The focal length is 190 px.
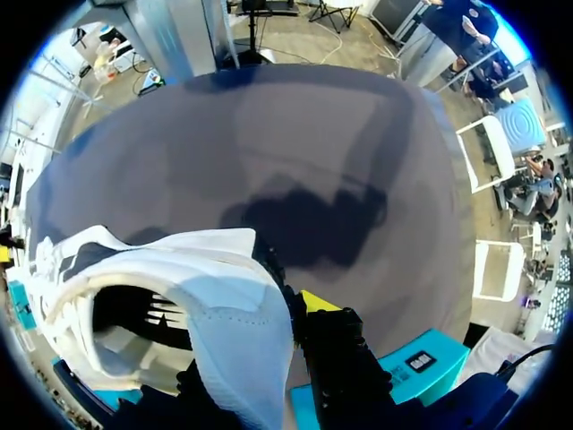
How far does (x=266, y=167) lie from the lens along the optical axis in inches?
10.97

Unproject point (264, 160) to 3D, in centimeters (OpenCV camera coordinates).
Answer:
(-3.1, -9.0, 27.9)

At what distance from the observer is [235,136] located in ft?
0.904

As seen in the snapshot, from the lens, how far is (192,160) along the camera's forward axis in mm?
266

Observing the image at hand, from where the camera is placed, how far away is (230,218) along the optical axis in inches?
10.59

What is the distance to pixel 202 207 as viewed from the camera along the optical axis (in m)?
0.265

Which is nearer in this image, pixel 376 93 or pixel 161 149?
pixel 161 149

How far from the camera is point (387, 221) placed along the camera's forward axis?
29.9 cm

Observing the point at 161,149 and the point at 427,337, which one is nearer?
the point at 161,149

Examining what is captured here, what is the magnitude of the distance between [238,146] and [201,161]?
63 mm

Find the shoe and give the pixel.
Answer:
[234,313]

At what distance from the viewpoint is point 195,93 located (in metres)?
0.270

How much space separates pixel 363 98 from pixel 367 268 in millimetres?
334

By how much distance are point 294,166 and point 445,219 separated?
36.7 centimetres

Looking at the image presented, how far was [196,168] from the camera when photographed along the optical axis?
0.873 feet

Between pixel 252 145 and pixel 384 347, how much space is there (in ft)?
1.514

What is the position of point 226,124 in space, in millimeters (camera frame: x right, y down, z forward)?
(-96, -158, 275)
